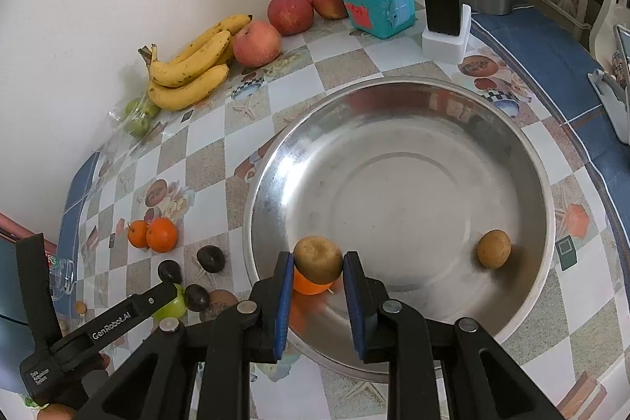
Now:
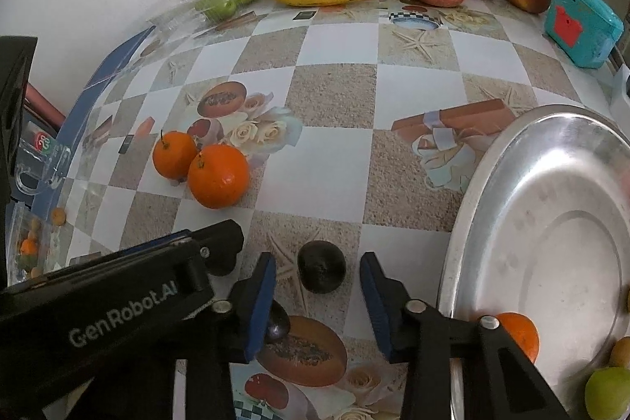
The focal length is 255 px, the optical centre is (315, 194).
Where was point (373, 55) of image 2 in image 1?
[222, 131]
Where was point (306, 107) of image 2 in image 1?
[195, 181]
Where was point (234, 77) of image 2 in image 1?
[159, 176]
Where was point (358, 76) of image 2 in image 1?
[216, 151]
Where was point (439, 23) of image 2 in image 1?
[261, 82]
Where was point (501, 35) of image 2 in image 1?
[307, 61]
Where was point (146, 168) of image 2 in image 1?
[128, 249]
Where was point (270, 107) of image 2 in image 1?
[179, 188]
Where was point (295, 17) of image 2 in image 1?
[182, 119]
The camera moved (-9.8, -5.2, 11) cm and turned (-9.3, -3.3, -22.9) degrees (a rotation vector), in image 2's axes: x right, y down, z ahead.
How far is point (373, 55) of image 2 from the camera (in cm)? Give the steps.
In image 1: (222, 131)
Lens distortion: too large to triangulate
Depth by eye ~ 18.0 cm
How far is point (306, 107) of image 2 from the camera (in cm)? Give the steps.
In image 1: (195, 181)
Lens distortion: too large to triangulate
Depth by eye ~ 17.6 cm
